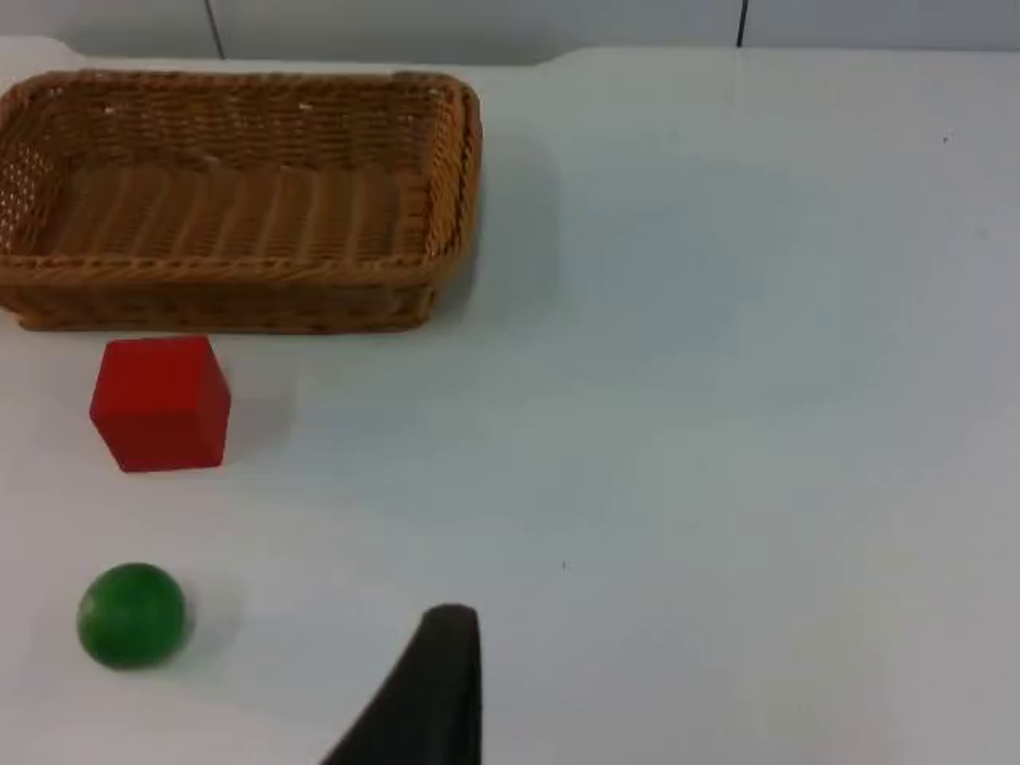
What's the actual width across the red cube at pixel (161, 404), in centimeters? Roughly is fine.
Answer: 7 cm
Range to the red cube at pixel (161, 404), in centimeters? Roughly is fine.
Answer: 46 cm
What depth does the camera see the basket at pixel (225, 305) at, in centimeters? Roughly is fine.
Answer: 53 cm
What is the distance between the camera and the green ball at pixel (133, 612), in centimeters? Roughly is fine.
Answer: 40 cm
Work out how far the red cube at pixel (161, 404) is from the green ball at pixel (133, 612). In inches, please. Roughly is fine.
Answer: 4 in
